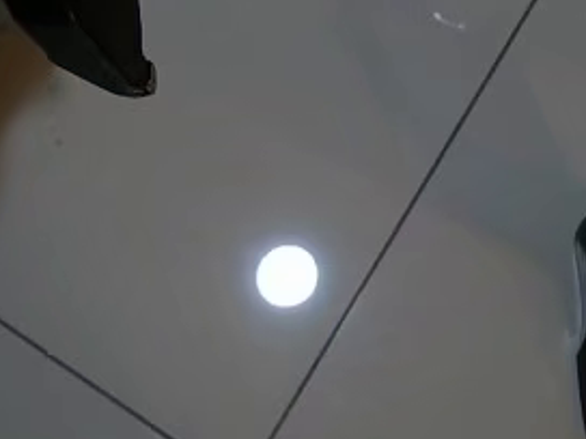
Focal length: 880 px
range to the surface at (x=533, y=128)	61 centimeters
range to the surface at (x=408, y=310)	61 centimeters
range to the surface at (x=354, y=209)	62 centimeters
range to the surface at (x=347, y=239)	62 centimeters
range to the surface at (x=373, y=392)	61 centimeters
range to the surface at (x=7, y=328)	65 centimeters
